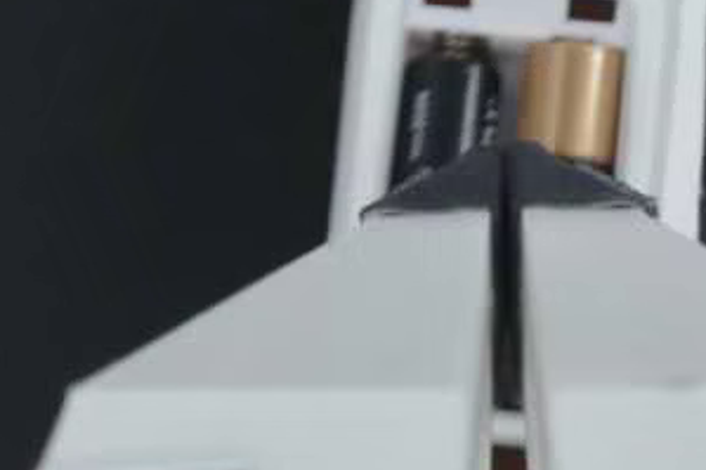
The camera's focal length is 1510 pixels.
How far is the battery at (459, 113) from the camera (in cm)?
20.7
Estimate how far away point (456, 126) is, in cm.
21.0
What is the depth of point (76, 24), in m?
0.241
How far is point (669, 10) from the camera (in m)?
0.218
